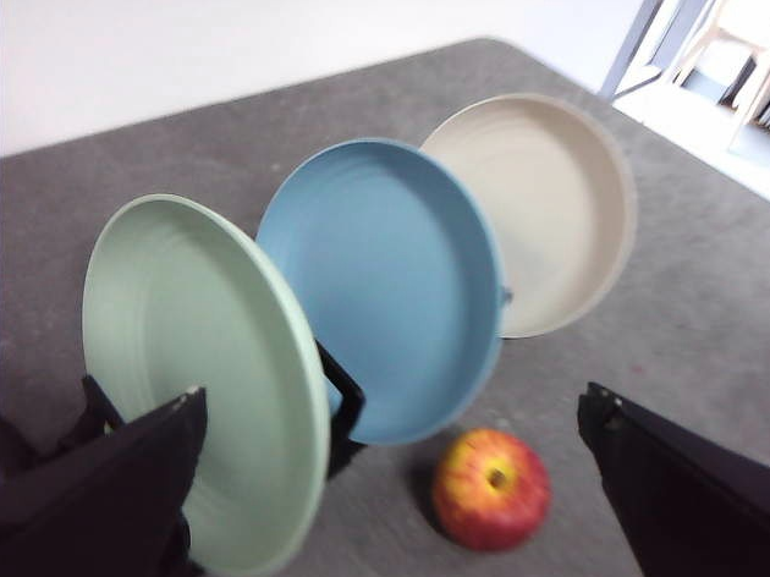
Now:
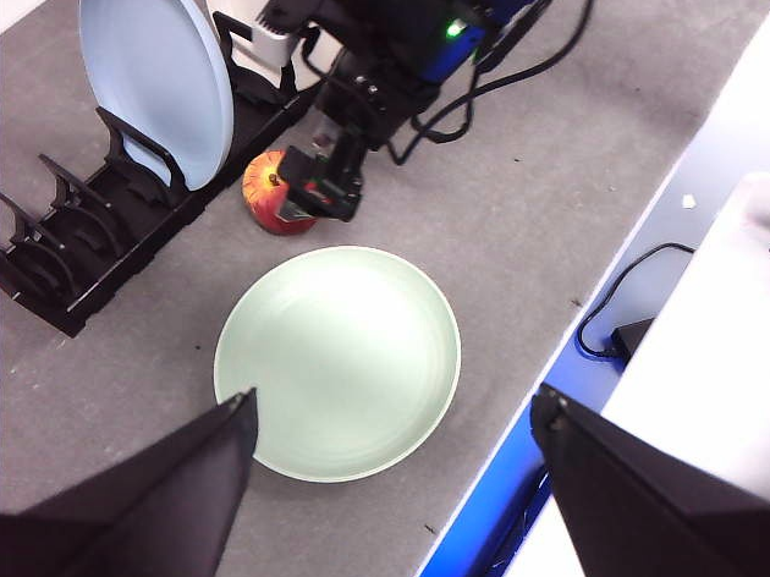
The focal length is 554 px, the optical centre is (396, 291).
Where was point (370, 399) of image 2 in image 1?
out of view
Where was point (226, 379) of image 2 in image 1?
out of view
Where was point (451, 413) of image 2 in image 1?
out of view
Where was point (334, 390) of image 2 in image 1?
out of view
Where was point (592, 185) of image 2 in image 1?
out of view
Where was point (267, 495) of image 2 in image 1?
out of view
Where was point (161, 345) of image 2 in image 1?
out of view
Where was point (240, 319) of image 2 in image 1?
out of view
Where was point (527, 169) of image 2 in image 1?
hidden
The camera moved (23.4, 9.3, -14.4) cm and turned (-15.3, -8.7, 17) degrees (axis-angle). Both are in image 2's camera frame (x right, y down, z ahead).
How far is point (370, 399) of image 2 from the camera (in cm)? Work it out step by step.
Same point in image 1: out of view, so can't triangulate
Estimated depth ≈ 44.9 cm
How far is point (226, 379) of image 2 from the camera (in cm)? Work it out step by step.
Same point in image 1: out of view, so can't triangulate
Estimated depth ≈ 45.1 cm
